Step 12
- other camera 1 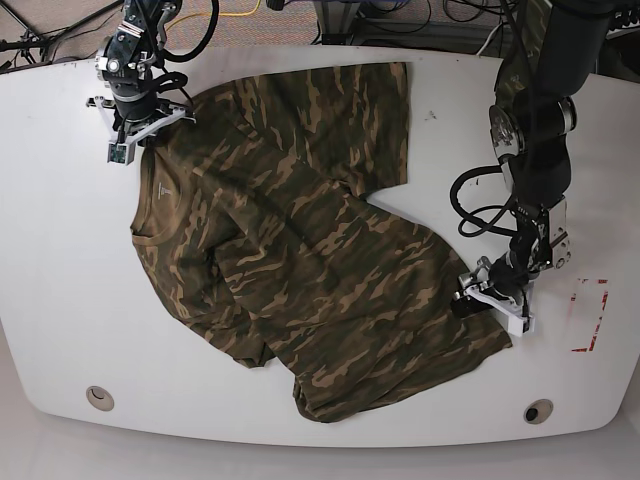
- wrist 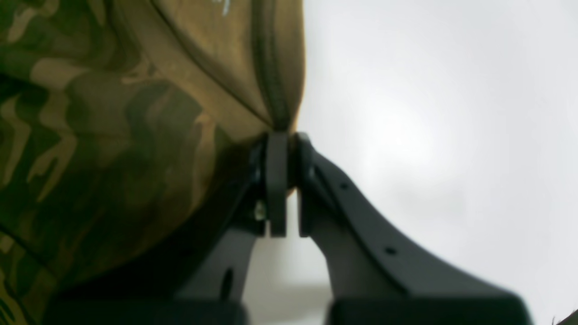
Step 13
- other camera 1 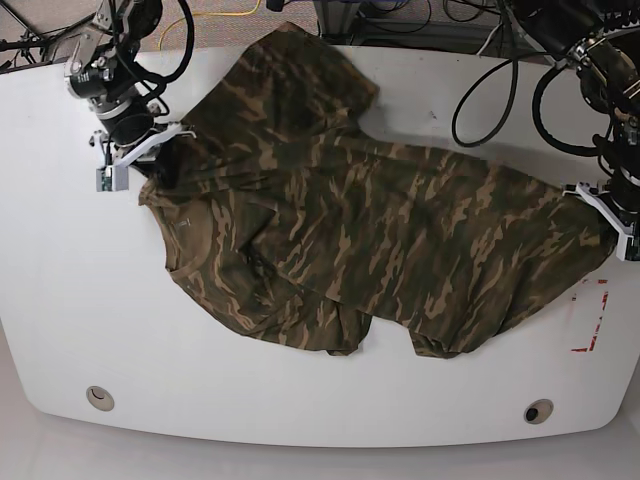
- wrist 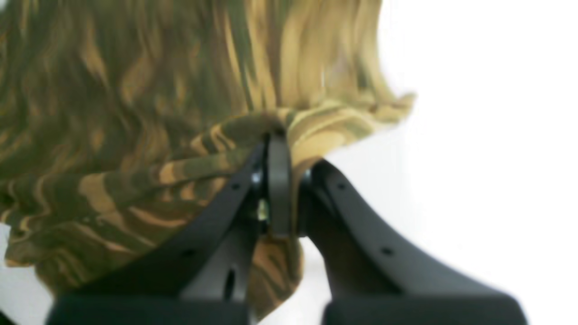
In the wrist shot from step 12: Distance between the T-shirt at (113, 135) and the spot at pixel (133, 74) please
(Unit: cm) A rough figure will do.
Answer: 3
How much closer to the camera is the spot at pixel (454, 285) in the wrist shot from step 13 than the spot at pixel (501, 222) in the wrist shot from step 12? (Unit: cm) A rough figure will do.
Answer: 12
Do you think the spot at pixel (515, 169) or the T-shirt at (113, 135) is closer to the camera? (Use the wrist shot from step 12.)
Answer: T-shirt at (113, 135)
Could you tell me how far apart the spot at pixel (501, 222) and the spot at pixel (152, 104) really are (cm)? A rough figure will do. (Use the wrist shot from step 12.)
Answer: 23
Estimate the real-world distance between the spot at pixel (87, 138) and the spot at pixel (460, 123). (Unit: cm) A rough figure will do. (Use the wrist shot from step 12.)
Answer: 22
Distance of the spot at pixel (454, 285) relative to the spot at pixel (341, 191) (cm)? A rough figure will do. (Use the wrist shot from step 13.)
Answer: 4
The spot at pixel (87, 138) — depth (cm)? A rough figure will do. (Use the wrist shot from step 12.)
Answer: 11
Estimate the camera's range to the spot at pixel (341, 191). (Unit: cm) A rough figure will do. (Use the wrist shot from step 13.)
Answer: 8
